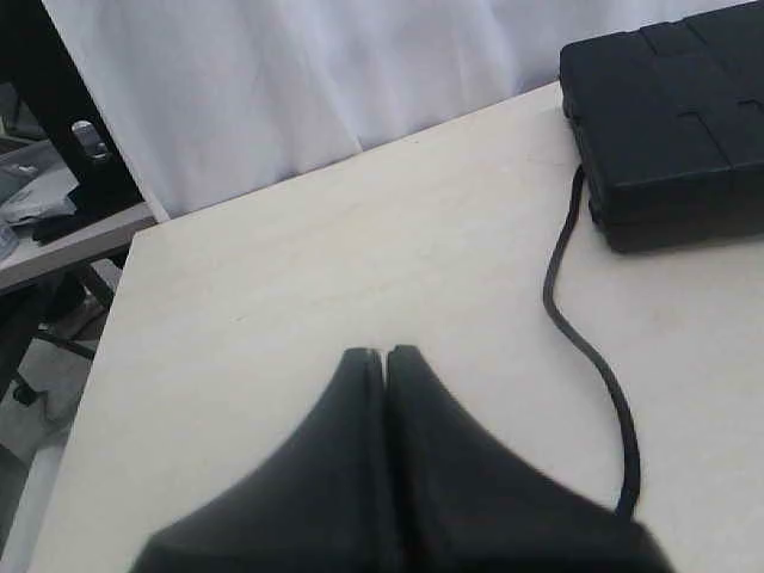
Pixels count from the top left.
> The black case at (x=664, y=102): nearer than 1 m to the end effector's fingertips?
yes
